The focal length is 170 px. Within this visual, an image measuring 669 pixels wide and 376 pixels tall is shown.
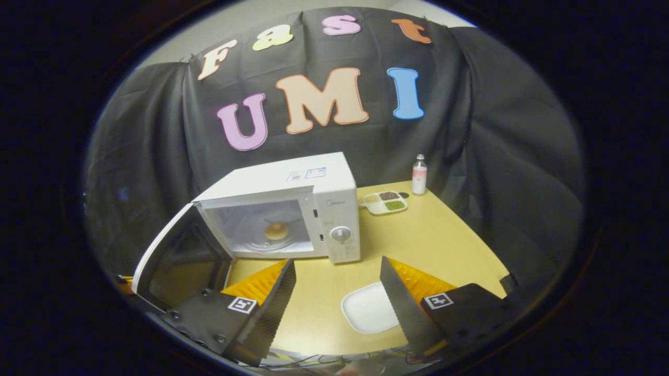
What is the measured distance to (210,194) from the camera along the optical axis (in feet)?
1.178

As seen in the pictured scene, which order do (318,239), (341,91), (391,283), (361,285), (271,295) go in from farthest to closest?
(341,91) → (318,239) → (361,285) → (391,283) → (271,295)

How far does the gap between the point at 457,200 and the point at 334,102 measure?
2.937 ft

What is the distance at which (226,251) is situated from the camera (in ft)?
1.308

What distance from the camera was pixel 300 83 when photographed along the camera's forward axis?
56.7 cm

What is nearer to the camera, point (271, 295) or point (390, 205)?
point (271, 295)

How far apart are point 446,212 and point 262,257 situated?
2.102 ft

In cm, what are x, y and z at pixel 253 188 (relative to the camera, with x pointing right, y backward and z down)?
(-18.5, -35.1, -1.1)

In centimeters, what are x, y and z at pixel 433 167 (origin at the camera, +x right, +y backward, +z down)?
(51.7, -75.2, -15.1)

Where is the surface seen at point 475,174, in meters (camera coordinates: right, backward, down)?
(0.770, -0.661, -0.116)

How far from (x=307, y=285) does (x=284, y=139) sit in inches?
25.93

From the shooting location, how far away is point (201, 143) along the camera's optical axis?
2.222 feet

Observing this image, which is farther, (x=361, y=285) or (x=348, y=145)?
(x=348, y=145)

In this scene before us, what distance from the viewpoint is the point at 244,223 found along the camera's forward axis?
52.6 centimetres

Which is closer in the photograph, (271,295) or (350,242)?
(271,295)

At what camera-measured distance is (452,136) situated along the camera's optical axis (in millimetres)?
663

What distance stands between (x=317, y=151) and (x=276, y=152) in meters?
0.196

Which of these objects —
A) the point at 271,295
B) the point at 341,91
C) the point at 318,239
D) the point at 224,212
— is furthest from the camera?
the point at 341,91

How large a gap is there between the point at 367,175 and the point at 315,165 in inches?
15.79

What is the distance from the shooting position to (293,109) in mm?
631

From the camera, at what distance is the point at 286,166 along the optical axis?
47.4cm

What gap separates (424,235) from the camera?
44.5cm

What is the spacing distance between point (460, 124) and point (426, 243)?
2.364ft
